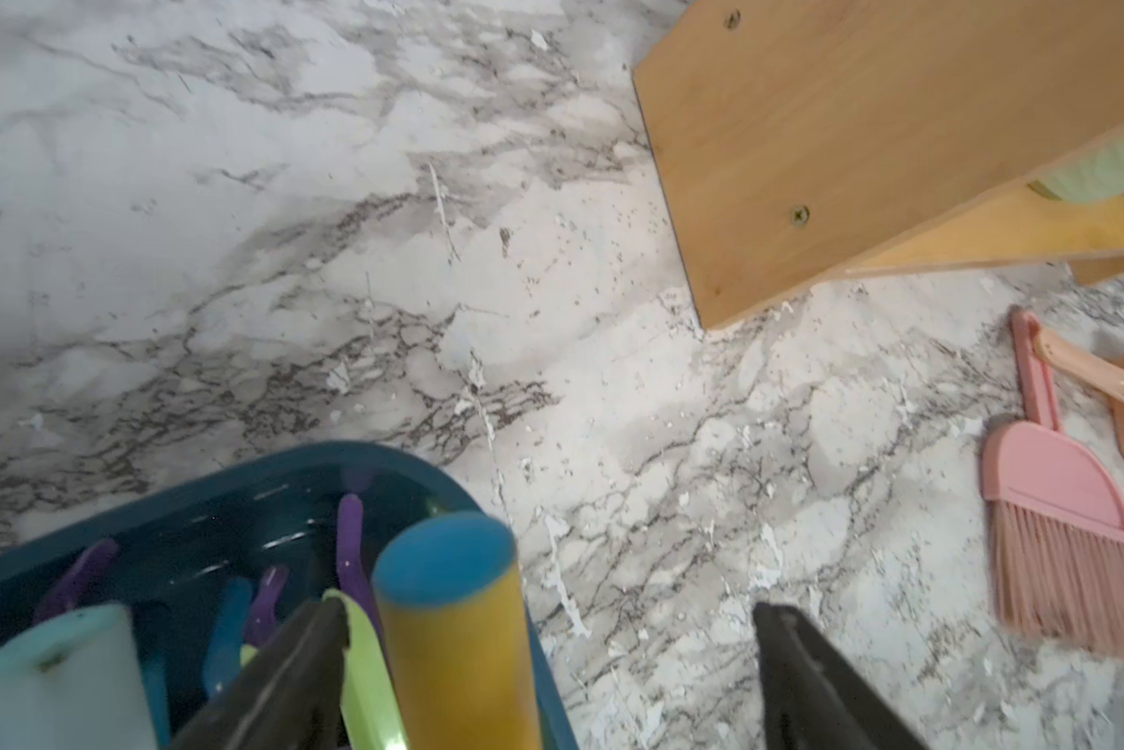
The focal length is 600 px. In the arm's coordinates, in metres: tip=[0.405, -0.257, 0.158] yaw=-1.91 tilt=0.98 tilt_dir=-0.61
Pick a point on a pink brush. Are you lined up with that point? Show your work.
Pink brush: pixel (1066, 580)
Spot straight below the gripper: (398, 619)
Gap right in the picture ≈ 0.364 m
Gap up in the picture ≈ 0.015 m
Picture right, in the arm's axes = (cos(yaw), sin(yaw)) = (cos(-1.91), sin(-1.91)) = (-0.333, -0.943)
Picture up, in the arm's axes = (-sin(yaw), cos(yaw)) = (0.943, -0.333)
Move = gap right × picture right + gap up × picture up = 0.364 × (-0.333, -0.943) + 0.015 × (0.943, -0.333) = (-0.107, -0.348) m
Target = tip + move = (0.405, -0.257) + (-0.107, -0.348) = (0.298, -0.605) m
Length of the move = √((-0.107)² + (-0.348)²) = 0.364 m
Lined up (within 0.02 m)? 0.364 ≥ 0.02, so no
